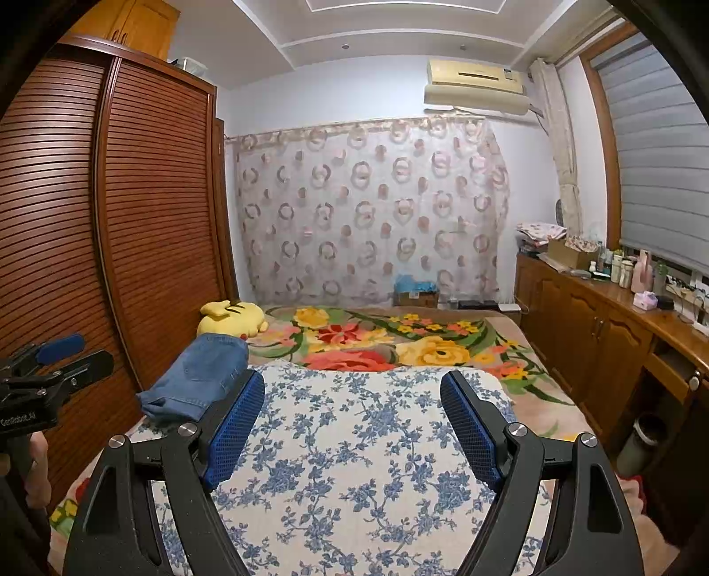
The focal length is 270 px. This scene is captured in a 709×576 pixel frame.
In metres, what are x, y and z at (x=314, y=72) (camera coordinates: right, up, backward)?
(-0.308, 1.845, -1.659)

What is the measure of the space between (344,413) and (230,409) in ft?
1.226

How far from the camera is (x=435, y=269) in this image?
2.027m

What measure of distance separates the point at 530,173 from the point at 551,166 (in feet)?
0.749

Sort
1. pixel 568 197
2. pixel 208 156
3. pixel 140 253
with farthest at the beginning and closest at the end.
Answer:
pixel 568 197 → pixel 208 156 → pixel 140 253

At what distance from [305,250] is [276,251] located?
24.6cm

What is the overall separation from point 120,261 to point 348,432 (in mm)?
892

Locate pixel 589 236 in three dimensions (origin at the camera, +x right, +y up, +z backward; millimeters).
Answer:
(1589, 449, -1337)

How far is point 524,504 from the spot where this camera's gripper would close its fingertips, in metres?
0.093

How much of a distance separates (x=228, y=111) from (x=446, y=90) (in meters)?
1.778

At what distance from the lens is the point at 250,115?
183.9cm

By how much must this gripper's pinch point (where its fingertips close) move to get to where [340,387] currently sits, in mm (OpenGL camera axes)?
(-23, -117, -370)

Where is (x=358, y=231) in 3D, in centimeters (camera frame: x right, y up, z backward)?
(4.3, 53.0, -203.5)

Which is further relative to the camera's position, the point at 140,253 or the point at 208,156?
the point at 208,156

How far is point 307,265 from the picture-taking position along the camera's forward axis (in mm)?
2178

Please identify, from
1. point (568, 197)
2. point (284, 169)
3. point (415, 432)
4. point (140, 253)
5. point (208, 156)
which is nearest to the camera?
point (415, 432)

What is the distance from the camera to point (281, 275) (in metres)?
2.245

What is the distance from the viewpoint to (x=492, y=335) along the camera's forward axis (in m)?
1.187

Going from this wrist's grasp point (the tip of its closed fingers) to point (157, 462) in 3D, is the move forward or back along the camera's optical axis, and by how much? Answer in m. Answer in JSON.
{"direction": "back", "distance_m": 0.068}

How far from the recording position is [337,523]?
0.807 feet

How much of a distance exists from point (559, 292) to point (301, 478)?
5.517 feet

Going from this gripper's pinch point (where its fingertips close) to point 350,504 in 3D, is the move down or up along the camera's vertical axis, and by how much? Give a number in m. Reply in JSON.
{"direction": "down", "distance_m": 0.203}

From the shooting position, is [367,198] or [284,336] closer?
[284,336]

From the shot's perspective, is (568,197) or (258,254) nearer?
(568,197)

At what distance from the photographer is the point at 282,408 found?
1.472ft

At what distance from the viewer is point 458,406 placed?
9.9cm

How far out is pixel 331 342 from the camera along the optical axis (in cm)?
124.1
